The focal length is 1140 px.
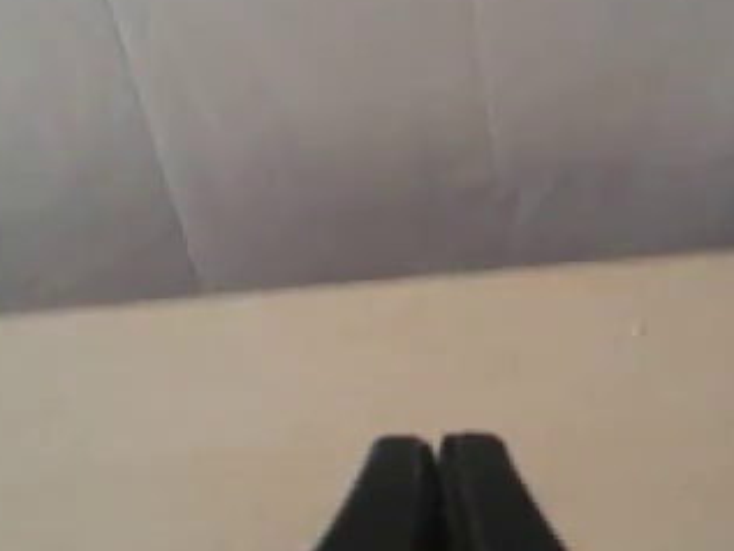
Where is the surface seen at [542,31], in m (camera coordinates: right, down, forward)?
(0.124, -0.172, 0.790)

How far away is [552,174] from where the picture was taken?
33.69 inches

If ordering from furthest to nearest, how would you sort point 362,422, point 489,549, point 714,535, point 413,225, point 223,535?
1. point 413,225
2. point 362,422
3. point 223,535
4. point 714,535
5. point 489,549

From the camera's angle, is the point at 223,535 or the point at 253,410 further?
the point at 253,410

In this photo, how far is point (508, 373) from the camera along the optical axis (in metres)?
0.68

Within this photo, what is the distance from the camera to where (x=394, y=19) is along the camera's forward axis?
799 mm

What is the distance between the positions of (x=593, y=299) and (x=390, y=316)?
132 mm

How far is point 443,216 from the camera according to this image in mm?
889

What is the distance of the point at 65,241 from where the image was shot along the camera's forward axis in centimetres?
94.8

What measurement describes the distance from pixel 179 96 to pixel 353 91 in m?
0.13

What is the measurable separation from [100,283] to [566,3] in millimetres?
451

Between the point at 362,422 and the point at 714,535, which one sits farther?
the point at 362,422

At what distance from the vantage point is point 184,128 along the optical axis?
2.862ft

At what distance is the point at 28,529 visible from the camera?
2.058ft

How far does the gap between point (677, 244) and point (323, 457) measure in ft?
1.24

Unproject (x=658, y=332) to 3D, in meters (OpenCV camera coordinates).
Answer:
(0.178, 0.035, 0.688)

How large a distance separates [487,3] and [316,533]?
0.39 m

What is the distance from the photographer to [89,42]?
839 millimetres

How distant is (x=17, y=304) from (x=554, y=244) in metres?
0.46

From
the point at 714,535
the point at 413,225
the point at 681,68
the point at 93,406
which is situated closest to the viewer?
the point at 714,535

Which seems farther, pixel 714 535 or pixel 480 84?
pixel 480 84

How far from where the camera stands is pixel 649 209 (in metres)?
0.86

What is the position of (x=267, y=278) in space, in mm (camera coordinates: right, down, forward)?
(-81, 3, 944)
